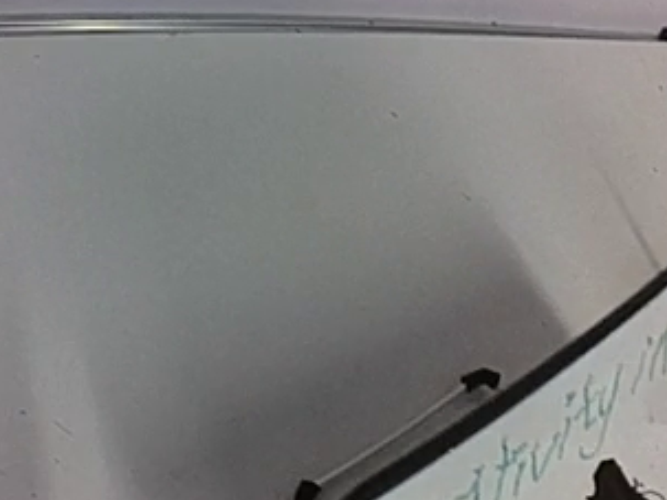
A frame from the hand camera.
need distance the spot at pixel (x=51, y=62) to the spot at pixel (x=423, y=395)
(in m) 0.355 m
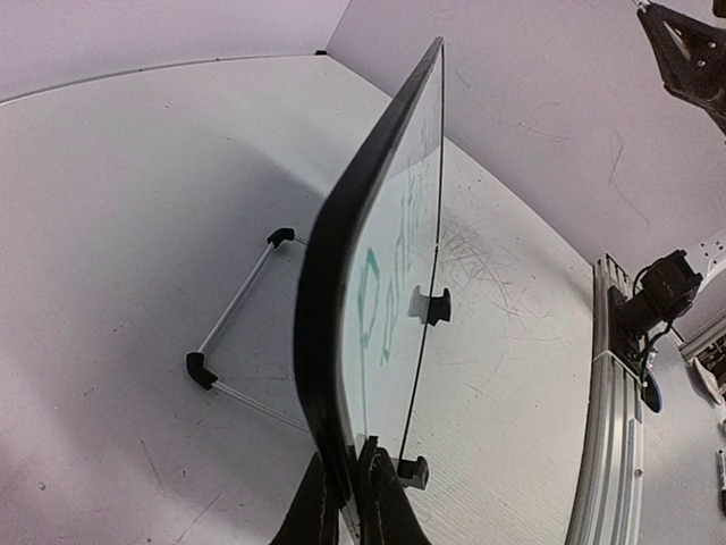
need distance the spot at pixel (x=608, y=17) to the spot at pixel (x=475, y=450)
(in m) 0.703 m
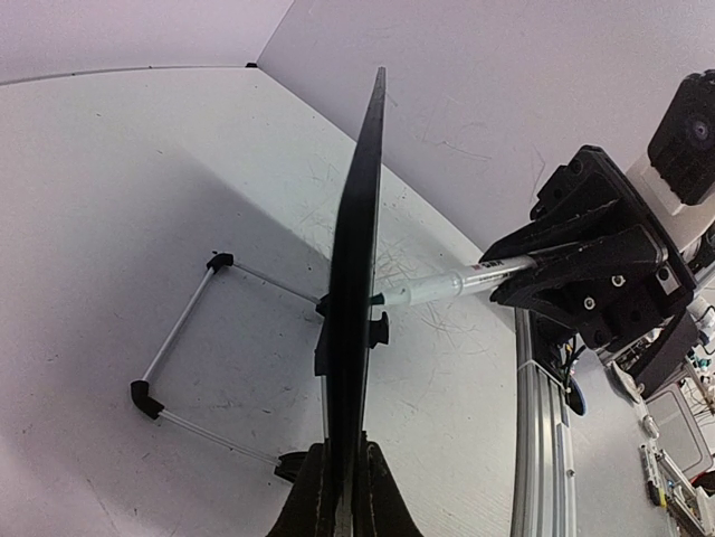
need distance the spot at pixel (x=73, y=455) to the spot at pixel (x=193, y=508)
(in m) 0.074 m
